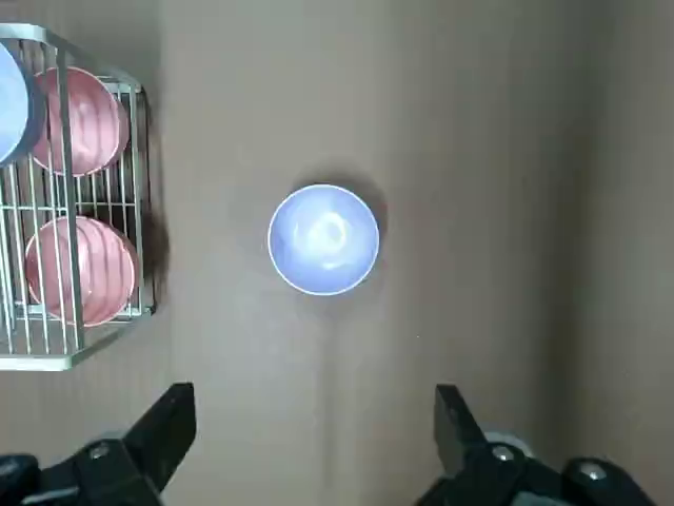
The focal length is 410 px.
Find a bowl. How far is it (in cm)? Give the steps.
Position in the image: (323, 231)
Edge pixels: (268, 239), (378, 239)
Size in pixels = 378 − 268 = 110 px
True size ≈ 13.8 cm
Depth = focal length × true size / size in pixels = 410 × 13.8 / 110 = 51.4 cm
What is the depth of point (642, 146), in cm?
52.0
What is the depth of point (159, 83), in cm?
51.8
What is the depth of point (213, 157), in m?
0.530
